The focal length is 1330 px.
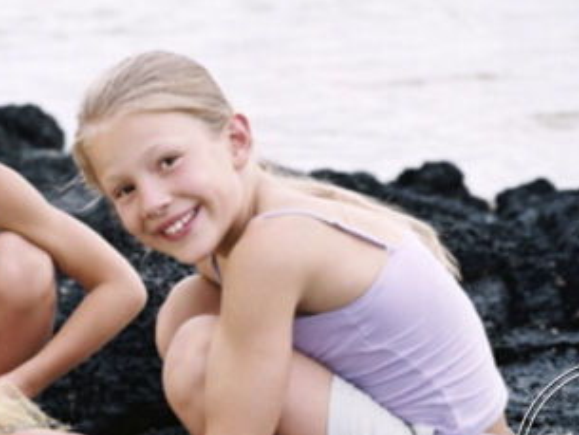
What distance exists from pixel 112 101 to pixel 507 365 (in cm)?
173

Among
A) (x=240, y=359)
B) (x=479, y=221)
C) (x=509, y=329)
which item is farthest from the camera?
(x=479, y=221)

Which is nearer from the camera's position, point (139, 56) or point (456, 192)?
point (139, 56)

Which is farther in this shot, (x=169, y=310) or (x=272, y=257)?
(x=169, y=310)

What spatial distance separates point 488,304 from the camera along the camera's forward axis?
371 centimetres

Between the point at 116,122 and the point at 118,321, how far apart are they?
0.66 metres

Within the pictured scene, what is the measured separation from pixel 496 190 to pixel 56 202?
2.19m

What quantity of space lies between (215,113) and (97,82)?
205 mm

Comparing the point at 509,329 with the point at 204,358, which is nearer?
the point at 204,358

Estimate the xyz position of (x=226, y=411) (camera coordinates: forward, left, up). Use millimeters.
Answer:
(2082, 98, -304)

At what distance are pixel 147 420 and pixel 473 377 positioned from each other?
3.76 feet

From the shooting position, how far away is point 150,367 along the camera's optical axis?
3262 millimetres

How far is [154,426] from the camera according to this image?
327 cm

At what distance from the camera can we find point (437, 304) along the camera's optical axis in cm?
231

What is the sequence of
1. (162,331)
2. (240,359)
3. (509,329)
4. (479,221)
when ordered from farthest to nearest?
(479,221) → (509,329) → (162,331) → (240,359)

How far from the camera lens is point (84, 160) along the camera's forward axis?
90.0 inches

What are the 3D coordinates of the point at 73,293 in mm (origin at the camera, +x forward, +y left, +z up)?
(3665, 601, -211)

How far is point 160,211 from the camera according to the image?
7.16 ft

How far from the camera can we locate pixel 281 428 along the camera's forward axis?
2215 millimetres

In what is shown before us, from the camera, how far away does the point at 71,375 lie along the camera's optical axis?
3292 millimetres

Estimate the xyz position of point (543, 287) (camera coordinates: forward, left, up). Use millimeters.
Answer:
(3904, -731, -203)

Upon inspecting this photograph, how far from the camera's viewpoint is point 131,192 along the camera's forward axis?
2.23 metres

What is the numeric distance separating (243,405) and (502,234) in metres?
2.23
